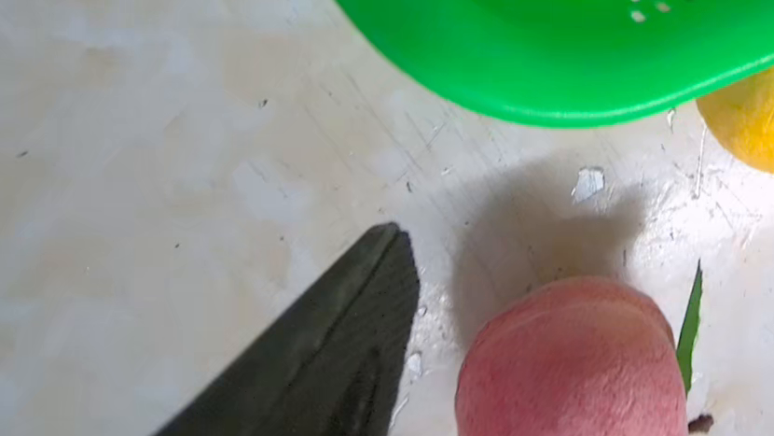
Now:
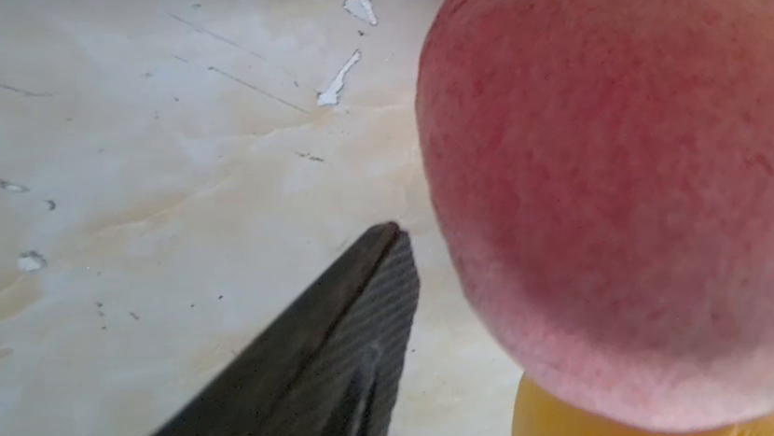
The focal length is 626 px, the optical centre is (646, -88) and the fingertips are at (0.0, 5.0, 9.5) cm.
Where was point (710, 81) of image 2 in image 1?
[588, 359]
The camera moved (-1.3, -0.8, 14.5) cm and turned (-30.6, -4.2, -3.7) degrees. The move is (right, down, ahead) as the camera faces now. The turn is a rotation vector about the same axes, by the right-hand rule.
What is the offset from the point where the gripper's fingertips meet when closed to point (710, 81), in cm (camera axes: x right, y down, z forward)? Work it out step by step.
In image 1: (588, 359)
Lens distortion: small, but non-square pixels can throw off triangulation
Estimated depth ≈ 7.6 cm
Right of the camera ≈ 0.8 cm
Down from the camera ≈ 1.9 cm
Offset = (right, down, depth) - fingertips = (0.8, 1.9, 7.6) - (0.0, 5.0, 9.5) = (0.8, -3.1, -1.9) cm
Between the fingers? no
